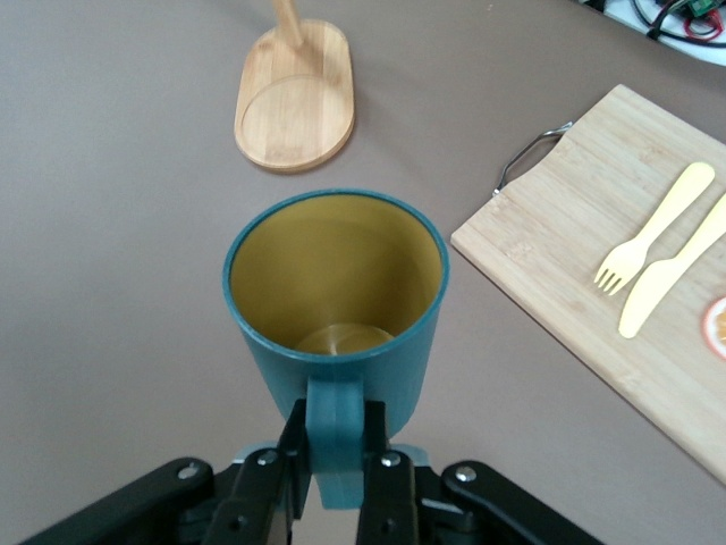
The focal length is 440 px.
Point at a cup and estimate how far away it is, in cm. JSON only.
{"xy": [336, 275], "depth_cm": 21.4}
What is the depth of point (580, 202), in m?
0.398
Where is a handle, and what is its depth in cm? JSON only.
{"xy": [699, 175], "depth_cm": 38.5}
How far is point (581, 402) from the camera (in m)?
0.354
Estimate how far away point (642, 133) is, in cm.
41.5
